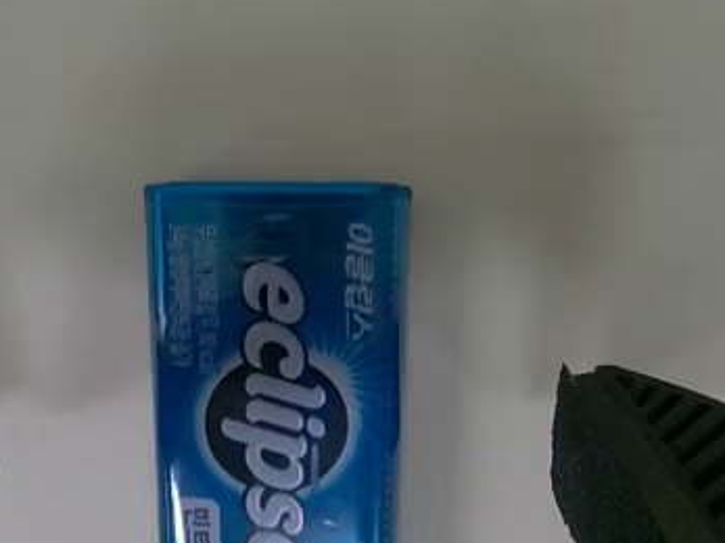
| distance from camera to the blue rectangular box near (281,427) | 0.12 m |
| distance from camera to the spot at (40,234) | 0.14 m |
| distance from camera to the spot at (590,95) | 0.14 m |
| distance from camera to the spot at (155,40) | 0.13 m |
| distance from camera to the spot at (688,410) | 0.10 m |
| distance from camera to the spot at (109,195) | 0.14 m |
